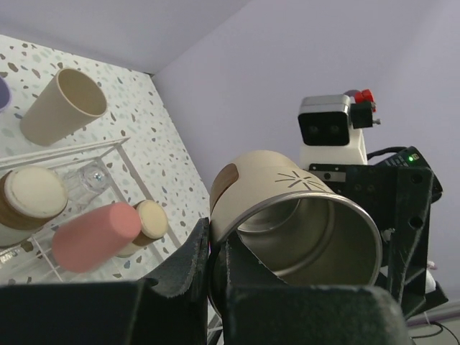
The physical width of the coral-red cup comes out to 7 cm.
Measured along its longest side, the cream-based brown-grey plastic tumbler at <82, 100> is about 14 cm.
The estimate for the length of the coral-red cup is 12 cm.
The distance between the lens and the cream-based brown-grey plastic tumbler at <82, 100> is 48 cm.
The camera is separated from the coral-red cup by 36 cm.
